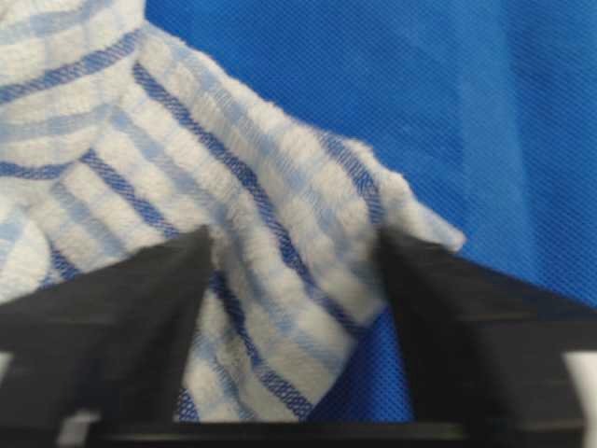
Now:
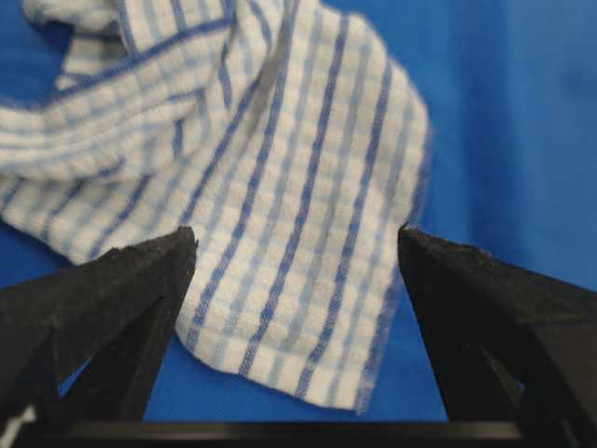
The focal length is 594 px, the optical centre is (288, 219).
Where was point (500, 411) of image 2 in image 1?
on the gripper
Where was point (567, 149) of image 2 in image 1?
out of view
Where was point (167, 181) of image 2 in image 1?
out of view
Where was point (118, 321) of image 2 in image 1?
on the gripper
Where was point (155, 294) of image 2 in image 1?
on the gripper
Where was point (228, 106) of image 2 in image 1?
out of view
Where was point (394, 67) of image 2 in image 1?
out of view
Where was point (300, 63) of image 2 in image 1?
out of view
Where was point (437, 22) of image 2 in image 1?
out of view
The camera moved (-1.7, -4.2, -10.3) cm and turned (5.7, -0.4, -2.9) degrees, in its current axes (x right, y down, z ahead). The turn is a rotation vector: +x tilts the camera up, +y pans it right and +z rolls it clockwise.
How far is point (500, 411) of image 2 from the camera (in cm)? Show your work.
Same point in image 1: it moves with the camera, so can't triangulate
Estimated depth ≈ 12.0 cm
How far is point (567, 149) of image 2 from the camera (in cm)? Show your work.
Same point in image 1: out of view, so can't triangulate
Estimated depth ≈ 31.7 cm
